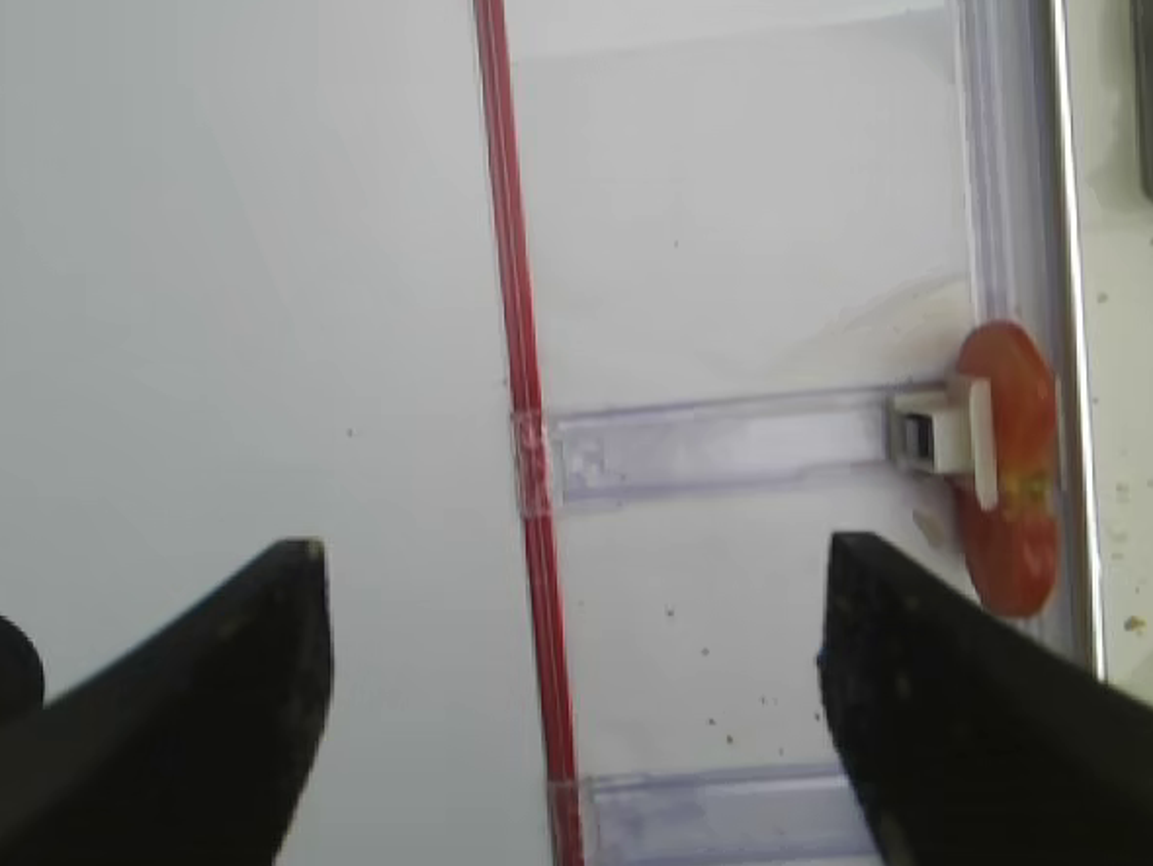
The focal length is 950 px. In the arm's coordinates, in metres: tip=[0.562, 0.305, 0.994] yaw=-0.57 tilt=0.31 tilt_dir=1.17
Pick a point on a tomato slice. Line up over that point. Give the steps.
Tomato slice: pixel (1009, 540)
Where the gripper would land: (603, 418)
Offset right in the picture ≈ 0.122 m
Offset up in the picture ≈ -0.031 m
Picture right, in the arm's axes = (cos(yaw), sin(yaw)) = (cos(-0.57), sin(-0.57)) = (0.842, -0.540)
Picture up, in the arm's axes = (-sin(yaw), cos(yaw)) = (0.540, 0.842)
Move = offset right × picture right + offset up × picture up = 0.122 × (0.842, -0.540) + (-0.031) × (0.540, 0.842) = (0.086, -0.092) m
New position = tip + move = (0.562, 0.305) + (0.086, -0.092) = (0.648, 0.213) m
Distance to move = √(0.086² + (-0.092)²) = 0.126 m
Lined up already (within 0.02 m)? 0.126 ≥ 0.02, so no
